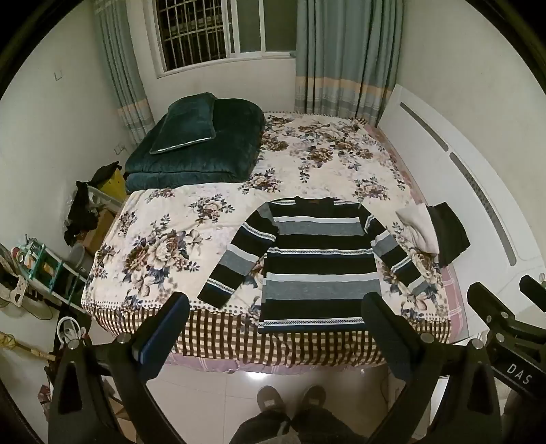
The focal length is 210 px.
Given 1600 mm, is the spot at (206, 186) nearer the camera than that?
yes

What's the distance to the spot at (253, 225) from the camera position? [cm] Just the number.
87.3

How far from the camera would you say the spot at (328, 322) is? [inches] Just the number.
25.1

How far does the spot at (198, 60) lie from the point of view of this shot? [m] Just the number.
1.348

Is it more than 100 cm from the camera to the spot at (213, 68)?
yes

